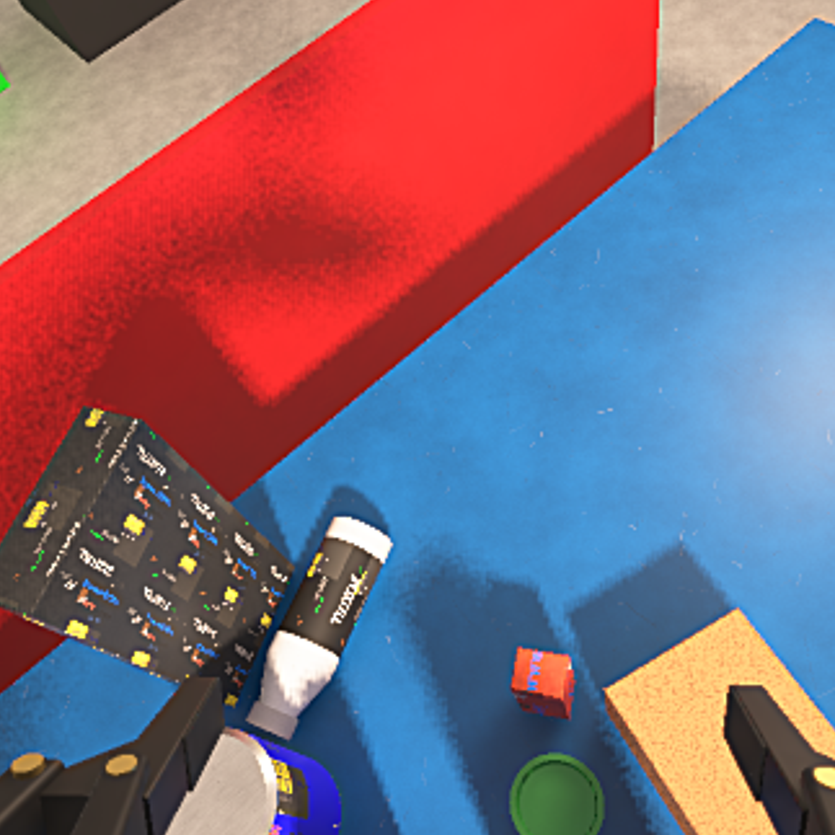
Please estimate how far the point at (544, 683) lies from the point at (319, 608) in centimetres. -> approximately 15.3 centimetres
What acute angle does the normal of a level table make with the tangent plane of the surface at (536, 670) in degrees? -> approximately 90 deg
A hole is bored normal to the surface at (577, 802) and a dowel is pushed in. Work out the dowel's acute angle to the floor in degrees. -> approximately 89 deg
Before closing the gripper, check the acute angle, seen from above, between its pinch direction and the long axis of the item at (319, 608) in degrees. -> approximately 68 deg
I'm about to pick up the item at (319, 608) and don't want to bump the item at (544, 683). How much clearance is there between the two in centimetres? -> approximately 11.5 centimetres
